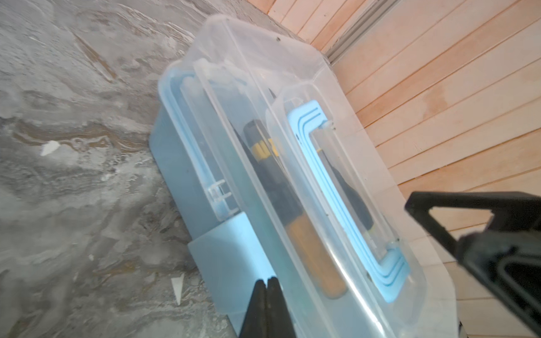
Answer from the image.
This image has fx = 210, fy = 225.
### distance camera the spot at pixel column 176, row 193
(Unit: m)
0.179

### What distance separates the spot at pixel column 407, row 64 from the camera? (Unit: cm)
59.6

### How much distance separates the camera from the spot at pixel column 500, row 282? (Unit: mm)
95

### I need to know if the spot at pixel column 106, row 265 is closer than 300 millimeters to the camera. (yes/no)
yes

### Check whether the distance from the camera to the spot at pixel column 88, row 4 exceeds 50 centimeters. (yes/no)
no

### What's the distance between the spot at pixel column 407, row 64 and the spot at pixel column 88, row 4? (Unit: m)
0.694

